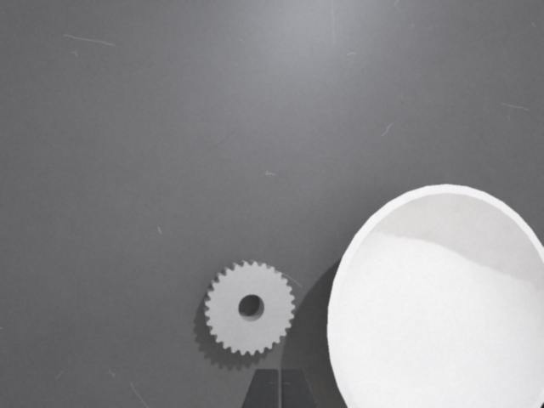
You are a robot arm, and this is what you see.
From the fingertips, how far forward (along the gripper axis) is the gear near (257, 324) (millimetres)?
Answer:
28 millimetres
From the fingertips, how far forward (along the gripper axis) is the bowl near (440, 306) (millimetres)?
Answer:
52 millimetres
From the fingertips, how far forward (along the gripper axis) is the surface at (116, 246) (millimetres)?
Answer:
32 millimetres
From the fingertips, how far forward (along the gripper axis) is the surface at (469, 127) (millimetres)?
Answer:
86 millimetres
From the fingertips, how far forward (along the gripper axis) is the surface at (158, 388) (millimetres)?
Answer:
21 millimetres
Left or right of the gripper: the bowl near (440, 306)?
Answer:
Right
